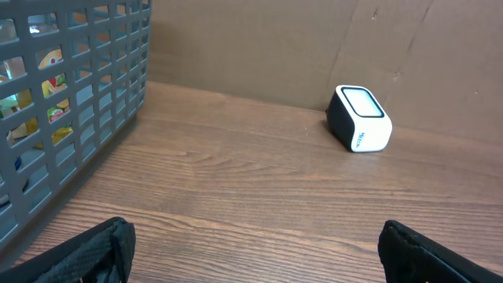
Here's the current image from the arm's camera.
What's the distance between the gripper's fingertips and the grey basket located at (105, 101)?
0.277 metres
